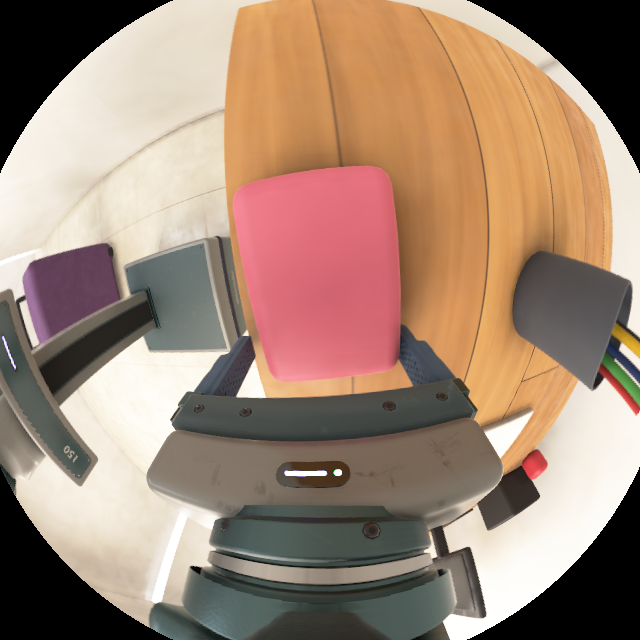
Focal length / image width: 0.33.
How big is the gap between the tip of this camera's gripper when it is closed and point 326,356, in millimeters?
38

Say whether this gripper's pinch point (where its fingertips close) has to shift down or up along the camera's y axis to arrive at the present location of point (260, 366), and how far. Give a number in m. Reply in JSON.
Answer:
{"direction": "down", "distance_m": 0.026}

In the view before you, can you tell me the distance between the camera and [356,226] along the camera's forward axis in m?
0.097

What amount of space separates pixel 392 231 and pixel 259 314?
3.36 inches

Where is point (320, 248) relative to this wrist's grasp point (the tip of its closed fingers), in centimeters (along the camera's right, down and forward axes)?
(-0.1, -5.3, -6.1)

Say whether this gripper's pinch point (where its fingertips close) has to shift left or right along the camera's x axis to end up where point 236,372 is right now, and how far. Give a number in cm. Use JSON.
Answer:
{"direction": "left", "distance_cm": 5.6}

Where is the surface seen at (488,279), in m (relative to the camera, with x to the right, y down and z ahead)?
(0.158, -0.038, 0.152)

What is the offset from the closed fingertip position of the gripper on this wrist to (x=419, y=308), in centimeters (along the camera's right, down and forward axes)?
(8.2, -2.7, 0.2)

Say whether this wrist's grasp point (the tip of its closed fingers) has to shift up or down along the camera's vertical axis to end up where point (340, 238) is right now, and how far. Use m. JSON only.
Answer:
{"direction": "up", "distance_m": 0.057}

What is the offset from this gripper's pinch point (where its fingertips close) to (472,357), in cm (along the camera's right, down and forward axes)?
(16.1, 2.3, 2.1)

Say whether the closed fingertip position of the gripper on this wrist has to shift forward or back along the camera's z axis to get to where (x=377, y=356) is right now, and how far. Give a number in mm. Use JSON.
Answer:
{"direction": "back", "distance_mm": 38}

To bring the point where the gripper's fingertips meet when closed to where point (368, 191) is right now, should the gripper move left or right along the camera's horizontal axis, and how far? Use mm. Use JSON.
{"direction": "right", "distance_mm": 22}

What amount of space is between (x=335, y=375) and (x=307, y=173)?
0.118m

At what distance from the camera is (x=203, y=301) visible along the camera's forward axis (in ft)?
2.225

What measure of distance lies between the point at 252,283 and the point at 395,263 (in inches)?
3.06

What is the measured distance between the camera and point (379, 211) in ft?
0.307

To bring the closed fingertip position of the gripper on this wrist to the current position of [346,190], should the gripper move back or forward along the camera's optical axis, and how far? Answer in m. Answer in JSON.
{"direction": "back", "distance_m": 0.073}

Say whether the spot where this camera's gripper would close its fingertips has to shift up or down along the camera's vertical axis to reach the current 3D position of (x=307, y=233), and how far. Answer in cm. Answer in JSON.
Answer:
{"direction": "up", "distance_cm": 6.0}

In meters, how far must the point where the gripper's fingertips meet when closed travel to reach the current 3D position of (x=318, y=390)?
0.062

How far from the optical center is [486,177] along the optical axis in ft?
0.382
